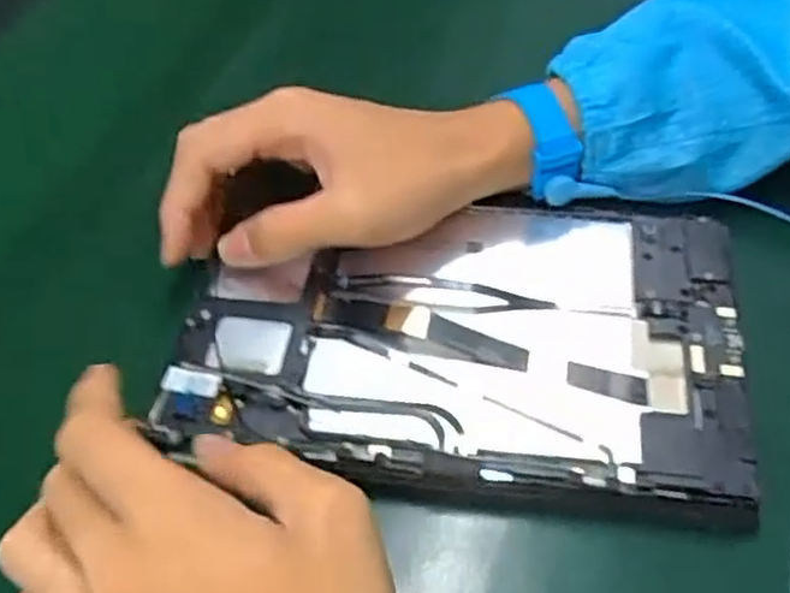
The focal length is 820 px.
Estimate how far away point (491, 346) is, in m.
0.35
